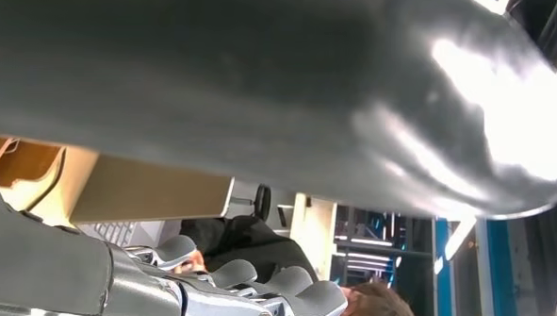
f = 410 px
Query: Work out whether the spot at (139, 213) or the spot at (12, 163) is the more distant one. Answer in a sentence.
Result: Ranking the spot at (139, 213) and the spot at (12, 163) by depth, the farther comes out as the spot at (139, 213).
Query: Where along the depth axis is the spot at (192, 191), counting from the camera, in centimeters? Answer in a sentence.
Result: Measured from the camera, the spot at (192, 191) is 43.0 cm away.
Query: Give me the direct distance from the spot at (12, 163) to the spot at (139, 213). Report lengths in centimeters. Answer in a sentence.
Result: As the crow flies, the spot at (12, 163) to the spot at (139, 213) is 17.7 cm.
